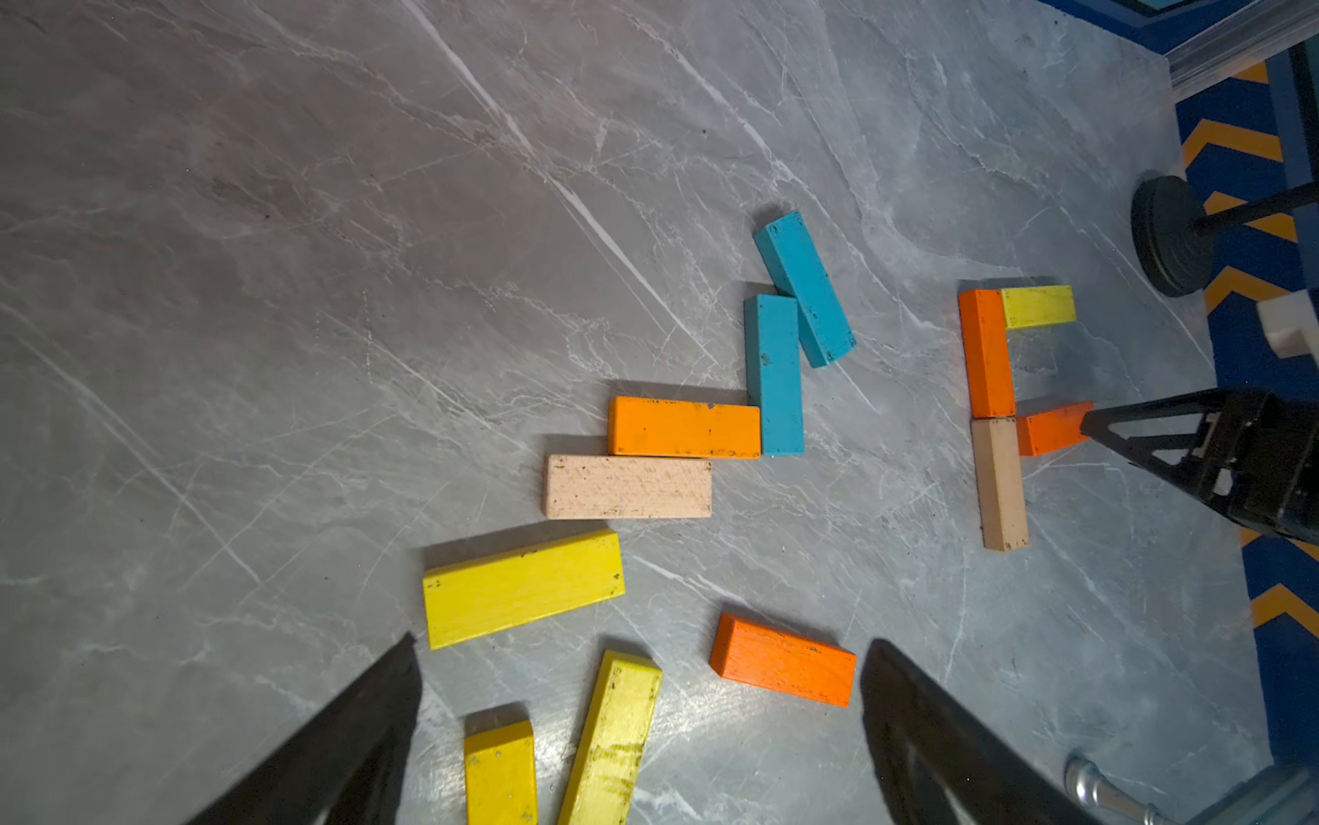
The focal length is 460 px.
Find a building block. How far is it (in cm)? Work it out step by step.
Position in the image: (684, 427)
Edge pixels: (684, 458), (686, 402)
Span in the image = √((686 - 684)² + (458 - 402)²) = 56 px
Physical span ≈ 2.8 cm
Distance from the camera = focal length · physical span / span in the image = 460 · 2.8 / 56 = 23.0 cm
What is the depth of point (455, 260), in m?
0.227
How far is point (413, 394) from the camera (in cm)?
21.5
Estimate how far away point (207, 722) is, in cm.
17.9
